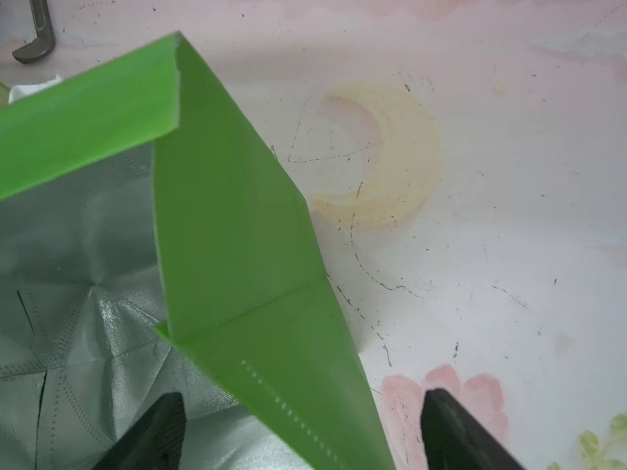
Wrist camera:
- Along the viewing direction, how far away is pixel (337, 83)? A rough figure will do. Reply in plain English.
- 36 cm or so.
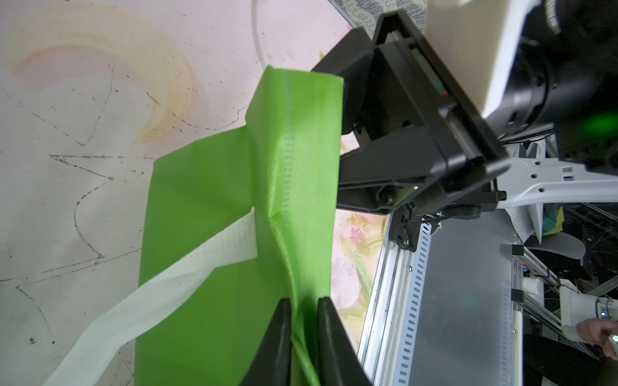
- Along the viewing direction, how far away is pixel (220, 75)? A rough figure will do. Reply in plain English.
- 29 cm or so.
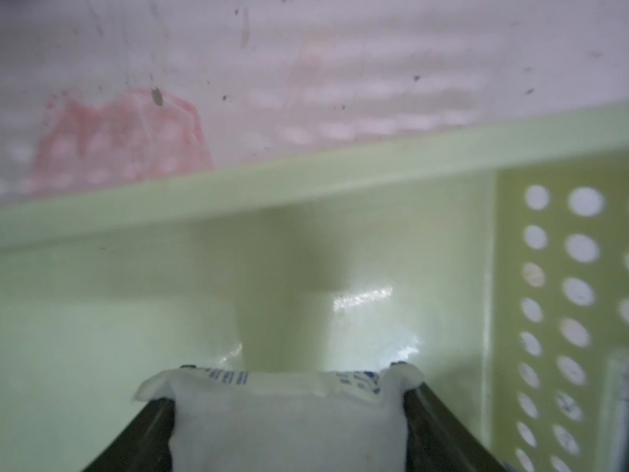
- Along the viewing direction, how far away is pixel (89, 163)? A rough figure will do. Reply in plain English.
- 10 cm or so.
